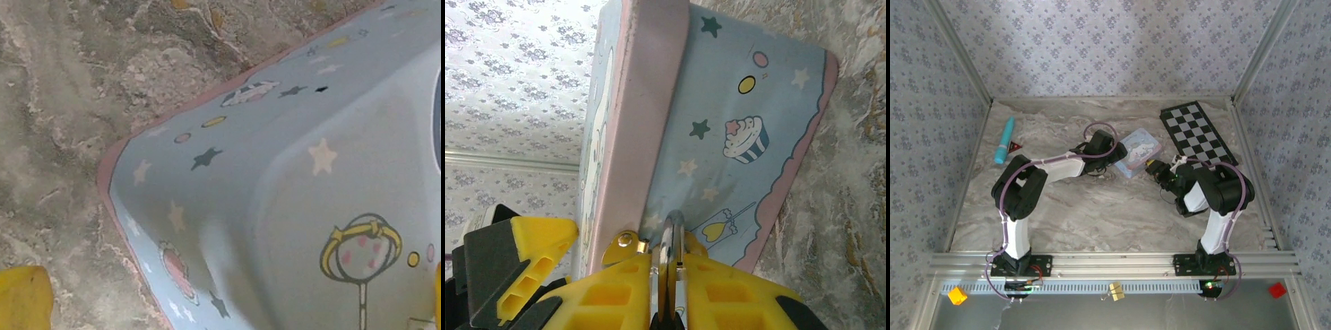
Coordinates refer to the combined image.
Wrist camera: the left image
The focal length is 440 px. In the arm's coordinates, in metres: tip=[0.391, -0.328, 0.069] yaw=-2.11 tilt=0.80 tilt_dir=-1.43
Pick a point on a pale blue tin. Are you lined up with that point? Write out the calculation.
Pale blue tin: at (372, 144)
Where the gripper would land if lowered straight down: (231, 286)
Gap right in the picture ≈ 0.011 m
Gap up in the picture ≈ 0.030 m
Picture right, in the arm's axes = (cos(yaw), sin(yaw)) = (cos(-2.11), sin(-2.11)) = (-0.513, -0.858)
Picture up, in the arm's axes = (-sin(yaw), cos(yaw)) = (0.858, -0.513)
Move = gap right × picture right + gap up × picture up = 0.011 × (-0.513, -0.858) + 0.030 × (0.858, -0.513) = (0.020, -0.025) m
New position = tip + move = (0.391, -0.328) + (0.020, -0.025) = (0.411, -0.353) m
Length of the move = √(0.020² + (-0.025)²) = 0.032 m
Lined up (within 0.02 m)? 0.032 ≥ 0.02, so no
